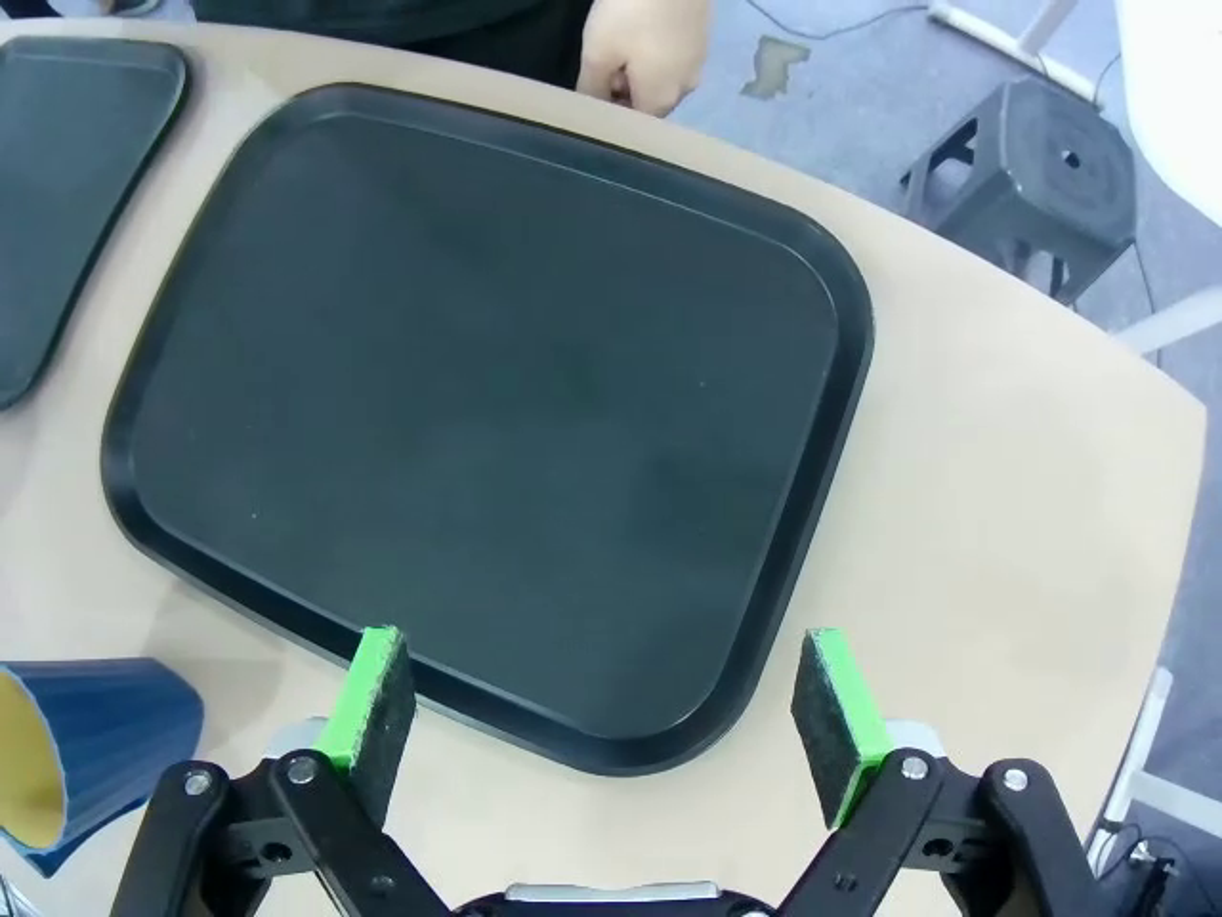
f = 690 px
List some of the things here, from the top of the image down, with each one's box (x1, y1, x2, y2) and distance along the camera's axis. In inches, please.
- gray plastic stool: [901, 78, 1136, 302]; 32.0 in
- black tray: [103, 86, 873, 774]; 12.0 in
- blue cup: [0, 659, 202, 877]; 7.7 in

